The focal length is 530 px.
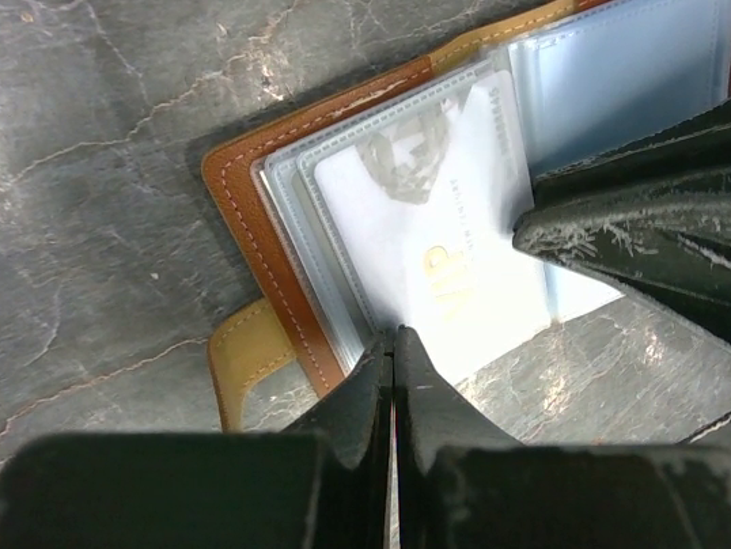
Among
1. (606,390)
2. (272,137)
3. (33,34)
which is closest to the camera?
(33,34)

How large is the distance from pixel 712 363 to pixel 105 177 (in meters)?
0.290

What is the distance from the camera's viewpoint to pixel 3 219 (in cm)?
10.7

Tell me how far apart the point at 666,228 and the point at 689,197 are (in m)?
0.010

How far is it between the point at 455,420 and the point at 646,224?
7.6 centimetres

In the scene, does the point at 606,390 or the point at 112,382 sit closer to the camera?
the point at 112,382

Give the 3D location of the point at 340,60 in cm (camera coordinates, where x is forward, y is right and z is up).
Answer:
(12.2, -0.6, 4.9)

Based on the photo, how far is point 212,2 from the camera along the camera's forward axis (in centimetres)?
10.7

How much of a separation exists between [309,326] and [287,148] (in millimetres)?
47

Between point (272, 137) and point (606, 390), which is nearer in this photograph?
point (272, 137)

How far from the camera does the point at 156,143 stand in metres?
0.113

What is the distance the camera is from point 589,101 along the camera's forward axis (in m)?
0.143

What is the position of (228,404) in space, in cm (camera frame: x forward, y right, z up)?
(13.5, -3.4, -3.2)

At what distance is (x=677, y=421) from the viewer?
27.6 cm

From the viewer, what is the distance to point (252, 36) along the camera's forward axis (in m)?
0.112

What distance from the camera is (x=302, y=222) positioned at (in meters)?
0.125

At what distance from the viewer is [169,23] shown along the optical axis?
10.5 cm

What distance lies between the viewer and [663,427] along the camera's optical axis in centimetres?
27.2

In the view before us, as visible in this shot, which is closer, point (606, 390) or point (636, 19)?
point (636, 19)

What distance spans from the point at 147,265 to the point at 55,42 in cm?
4.7

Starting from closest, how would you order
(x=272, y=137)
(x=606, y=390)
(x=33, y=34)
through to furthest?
(x=33, y=34) → (x=272, y=137) → (x=606, y=390)

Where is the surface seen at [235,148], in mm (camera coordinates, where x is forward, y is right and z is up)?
(116, -28, 27)

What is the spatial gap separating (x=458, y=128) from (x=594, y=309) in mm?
111
